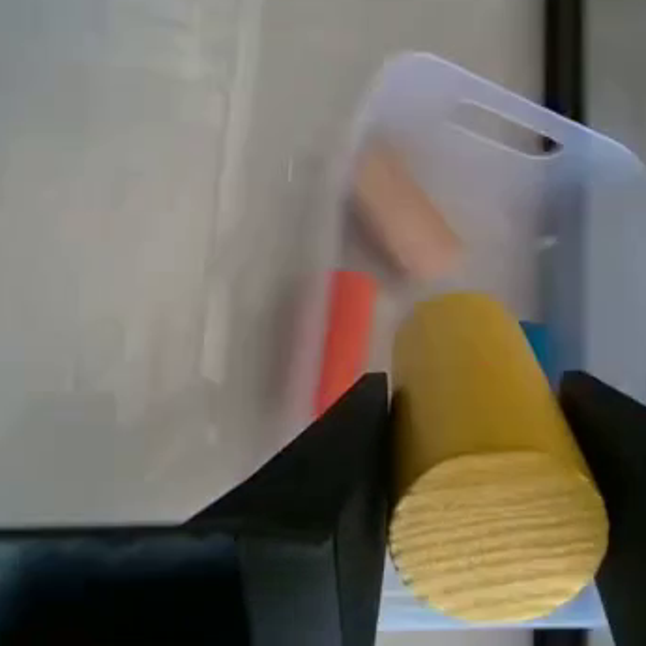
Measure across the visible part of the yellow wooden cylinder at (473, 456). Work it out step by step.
Actual span: about 2.5 cm
Edge pixels: (396, 456), (581, 456)
Span in the image = 581 - 396 = 185 px
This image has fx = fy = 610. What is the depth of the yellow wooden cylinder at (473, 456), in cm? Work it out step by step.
Depth = focal length * actual span / span in the image = 610 * 2.5 / 185 = 8.2 cm
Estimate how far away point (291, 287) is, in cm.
27.7
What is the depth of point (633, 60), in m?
1.775
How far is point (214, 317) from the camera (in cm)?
25.9
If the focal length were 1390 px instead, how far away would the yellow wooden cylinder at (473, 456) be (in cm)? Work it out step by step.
Depth = focal length * actual span / span in the image = 1390 * 2.5 / 185 = 18.8 cm
